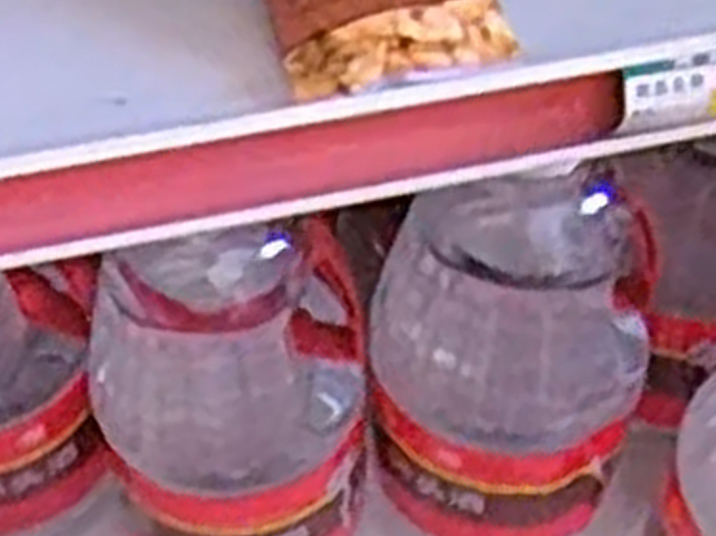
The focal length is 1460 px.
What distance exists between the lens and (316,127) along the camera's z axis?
0.40 m

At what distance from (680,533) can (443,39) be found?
0.29 meters

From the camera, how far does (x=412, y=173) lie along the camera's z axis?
42.1cm

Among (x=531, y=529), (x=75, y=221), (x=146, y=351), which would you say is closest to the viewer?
(x=75, y=221)

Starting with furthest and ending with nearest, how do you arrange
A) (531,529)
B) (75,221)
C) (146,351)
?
(531,529) → (146,351) → (75,221)

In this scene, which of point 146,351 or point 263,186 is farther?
point 146,351

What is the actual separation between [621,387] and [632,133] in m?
0.20

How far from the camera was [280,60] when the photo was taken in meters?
0.41

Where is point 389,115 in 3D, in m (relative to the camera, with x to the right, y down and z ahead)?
(0.009, -0.042, 0.403)

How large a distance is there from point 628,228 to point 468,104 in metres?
0.19

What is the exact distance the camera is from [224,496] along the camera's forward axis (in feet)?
2.01

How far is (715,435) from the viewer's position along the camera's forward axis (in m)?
0.58

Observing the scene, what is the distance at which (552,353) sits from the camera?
1.944 ft

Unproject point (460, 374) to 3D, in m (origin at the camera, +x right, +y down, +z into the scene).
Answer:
(0.041, 0.043, 0.593)

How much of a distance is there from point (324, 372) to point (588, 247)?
0.395 feet

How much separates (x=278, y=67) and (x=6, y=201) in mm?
86

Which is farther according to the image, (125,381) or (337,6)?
(125,381)

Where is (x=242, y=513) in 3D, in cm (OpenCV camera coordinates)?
(-4.9, 10.4, 61.8)

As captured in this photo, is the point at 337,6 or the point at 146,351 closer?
the point at 337,6

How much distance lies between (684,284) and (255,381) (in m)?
0.20

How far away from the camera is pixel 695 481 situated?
58.5cm

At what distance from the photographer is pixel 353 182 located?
1.364 ft

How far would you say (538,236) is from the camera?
22.24 inches
